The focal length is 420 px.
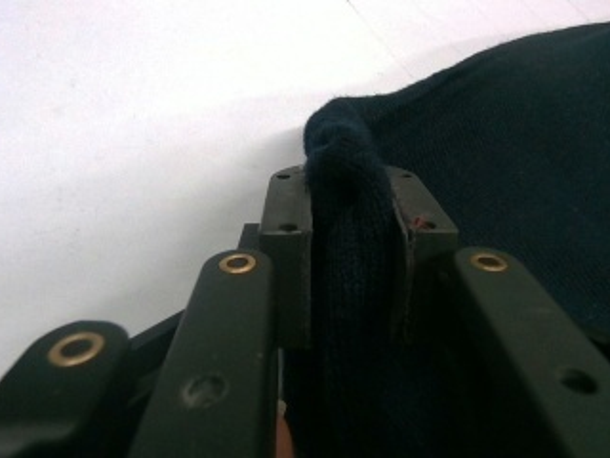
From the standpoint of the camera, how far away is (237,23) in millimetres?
145

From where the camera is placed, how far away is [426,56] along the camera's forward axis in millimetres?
159

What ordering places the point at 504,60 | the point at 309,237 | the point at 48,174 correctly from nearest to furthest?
the point at 309,237 < the point at 48,174 < the point at 504,60

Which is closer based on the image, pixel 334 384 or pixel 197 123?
pixel 334 384

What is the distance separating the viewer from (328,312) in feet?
0.280

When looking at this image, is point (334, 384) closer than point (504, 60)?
Yes

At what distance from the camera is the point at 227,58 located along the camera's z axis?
0.136 meters

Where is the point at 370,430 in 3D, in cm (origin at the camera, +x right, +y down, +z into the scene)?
(1.3, 4.1, 8.3)

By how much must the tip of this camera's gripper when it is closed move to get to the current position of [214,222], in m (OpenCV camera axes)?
(-0.032, 0.003, 0.001)

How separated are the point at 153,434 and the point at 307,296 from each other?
0.042 metres

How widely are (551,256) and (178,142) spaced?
0.361 ft

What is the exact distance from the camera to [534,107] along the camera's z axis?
0.139 meters

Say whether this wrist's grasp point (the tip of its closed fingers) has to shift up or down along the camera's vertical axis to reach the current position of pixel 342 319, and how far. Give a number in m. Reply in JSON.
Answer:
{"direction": "down", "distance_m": 0.023}

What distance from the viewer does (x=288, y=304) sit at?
82 millimetres

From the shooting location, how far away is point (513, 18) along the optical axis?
7.34 inches

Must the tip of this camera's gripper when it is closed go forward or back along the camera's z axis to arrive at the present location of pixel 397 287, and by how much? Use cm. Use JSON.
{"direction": "back", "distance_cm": 2.3}

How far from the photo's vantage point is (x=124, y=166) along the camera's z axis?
0.110 meters

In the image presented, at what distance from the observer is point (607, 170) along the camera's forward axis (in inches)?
5.39

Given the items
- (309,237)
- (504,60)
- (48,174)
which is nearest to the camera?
(309,237)

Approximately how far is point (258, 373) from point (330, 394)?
0.036m

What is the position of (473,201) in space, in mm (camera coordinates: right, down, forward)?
(49, -8, 118)

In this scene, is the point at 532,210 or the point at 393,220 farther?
the point at 532,210

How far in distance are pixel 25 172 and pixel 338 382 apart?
91 mm

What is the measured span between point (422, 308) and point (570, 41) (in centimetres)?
15.2

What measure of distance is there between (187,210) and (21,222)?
3.7cm

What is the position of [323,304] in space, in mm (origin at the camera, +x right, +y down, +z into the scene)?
(4, 16, 86)

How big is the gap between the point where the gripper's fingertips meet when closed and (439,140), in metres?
0.044
